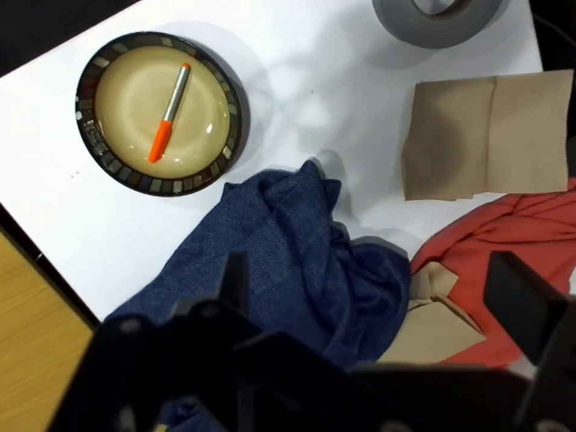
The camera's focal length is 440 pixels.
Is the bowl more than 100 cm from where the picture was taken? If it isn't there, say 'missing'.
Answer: no
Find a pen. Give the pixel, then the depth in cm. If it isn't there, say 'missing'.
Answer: (169, 114), 57.4 cm
